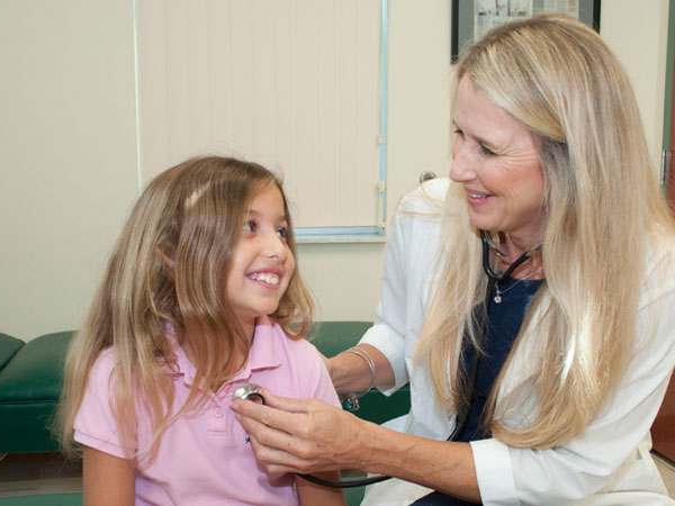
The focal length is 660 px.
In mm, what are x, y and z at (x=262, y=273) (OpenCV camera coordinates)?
(-120, 34, 1063)

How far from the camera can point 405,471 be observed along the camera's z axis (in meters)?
0.99

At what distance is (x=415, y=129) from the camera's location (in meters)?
2.93

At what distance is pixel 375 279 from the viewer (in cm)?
303

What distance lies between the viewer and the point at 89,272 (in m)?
2.85

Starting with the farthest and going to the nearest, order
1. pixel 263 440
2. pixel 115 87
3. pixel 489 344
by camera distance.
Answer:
1. pixel 115 87
2. pixel 489 344
3. pixel 263 440

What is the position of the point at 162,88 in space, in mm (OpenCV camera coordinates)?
(-729, -688, 2756)

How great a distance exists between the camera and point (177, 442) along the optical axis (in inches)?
40.4

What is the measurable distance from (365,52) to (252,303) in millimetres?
2033

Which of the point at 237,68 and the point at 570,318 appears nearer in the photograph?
the point at 570,318

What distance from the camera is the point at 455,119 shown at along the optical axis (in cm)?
109

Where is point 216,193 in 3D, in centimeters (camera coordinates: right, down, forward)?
(-19, -9, 105)

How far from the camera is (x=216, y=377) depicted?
1.04m

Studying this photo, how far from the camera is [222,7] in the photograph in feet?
8.96

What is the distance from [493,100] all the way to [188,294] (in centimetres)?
56

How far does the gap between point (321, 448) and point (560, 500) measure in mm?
419

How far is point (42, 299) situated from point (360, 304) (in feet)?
4.54

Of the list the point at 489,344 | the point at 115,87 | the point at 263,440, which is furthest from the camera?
the point at 115,87

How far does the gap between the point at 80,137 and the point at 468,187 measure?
215 centimetres

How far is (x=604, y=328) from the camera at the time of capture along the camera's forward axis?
1.00 meters

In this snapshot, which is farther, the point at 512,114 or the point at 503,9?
the point at 503,9

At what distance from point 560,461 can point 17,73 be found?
8.46 ft

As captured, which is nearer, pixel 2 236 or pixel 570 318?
pixel 570 318
